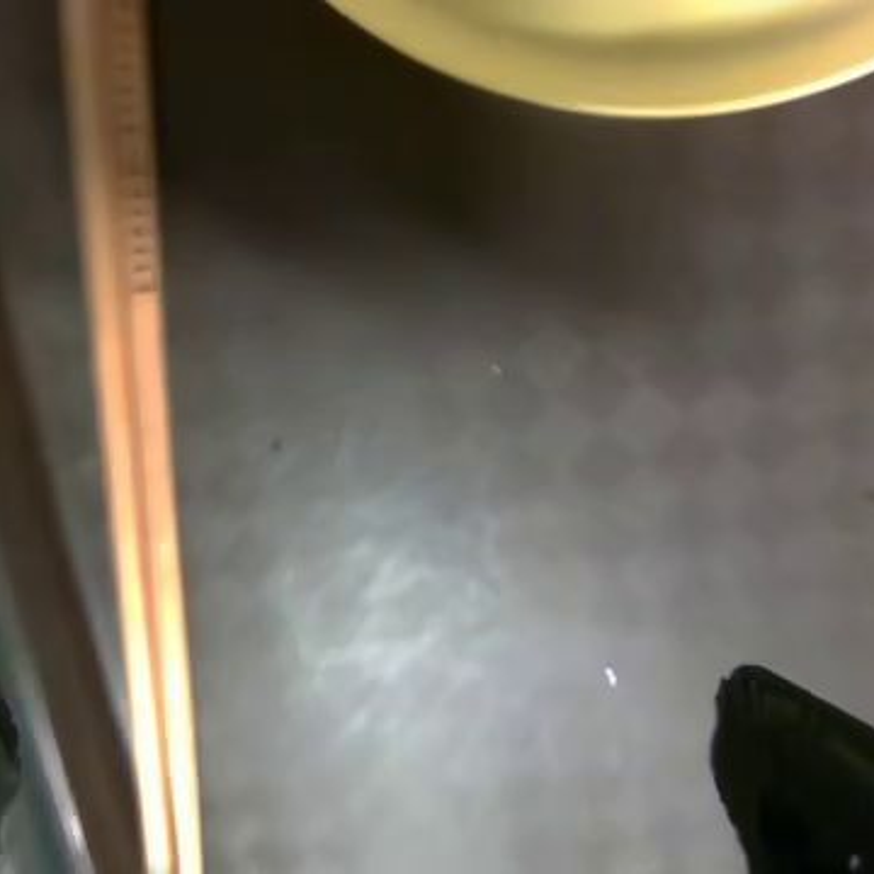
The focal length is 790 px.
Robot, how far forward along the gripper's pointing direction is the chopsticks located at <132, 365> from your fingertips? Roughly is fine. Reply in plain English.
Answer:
Around 8cm forward.
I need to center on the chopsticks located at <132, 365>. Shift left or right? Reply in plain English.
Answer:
Left, as far as I can tell.
